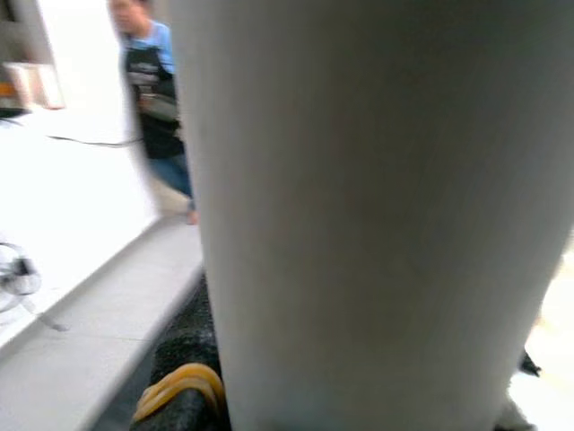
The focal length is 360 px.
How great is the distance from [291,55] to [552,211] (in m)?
0.039

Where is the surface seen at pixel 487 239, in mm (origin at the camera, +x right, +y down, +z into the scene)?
(25, 4, 45)

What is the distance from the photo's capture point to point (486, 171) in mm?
41

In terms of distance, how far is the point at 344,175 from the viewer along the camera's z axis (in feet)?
0.137

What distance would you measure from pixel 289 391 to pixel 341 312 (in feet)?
0.060

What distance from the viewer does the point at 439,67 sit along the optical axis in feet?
0.122

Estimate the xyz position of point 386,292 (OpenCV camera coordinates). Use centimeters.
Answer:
(1.3, 1.1, 4.7)

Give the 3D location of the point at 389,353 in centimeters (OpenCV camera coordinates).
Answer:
(1.4, 2.0, 5.1)

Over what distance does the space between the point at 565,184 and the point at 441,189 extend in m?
0.018

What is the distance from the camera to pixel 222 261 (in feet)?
0.177

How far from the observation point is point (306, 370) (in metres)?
0.054

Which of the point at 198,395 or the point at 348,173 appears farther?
the point at 198,395

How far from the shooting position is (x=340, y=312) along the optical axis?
0.160ft

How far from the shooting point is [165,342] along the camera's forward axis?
68 mm

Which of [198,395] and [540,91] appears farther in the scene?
[198,395]

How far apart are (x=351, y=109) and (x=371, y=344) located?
0.032 m

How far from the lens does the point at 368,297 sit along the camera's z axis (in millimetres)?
47

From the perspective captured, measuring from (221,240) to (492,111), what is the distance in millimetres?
38

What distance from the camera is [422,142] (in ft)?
0.130
